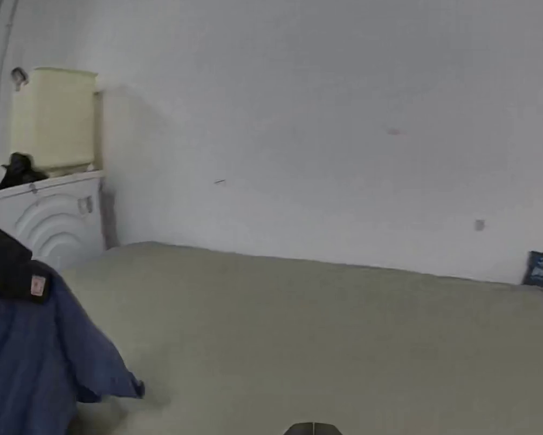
The spot at (341,255) is at a depth of one hundred seven centimetres.
The direct distance between the spot at (312,399) and the spot at (150,236) works out to one hundred sixteen centimetres.
Measured from the camera, the spot at (514,298) is seventy-two centimetres away.
The range from the camera to the spot at (312,399) is thirty-seven centimetres.
When the spot at (471,202) and the spot at (56,217) are compared by camera distance, the farther is the spot at (56,217).
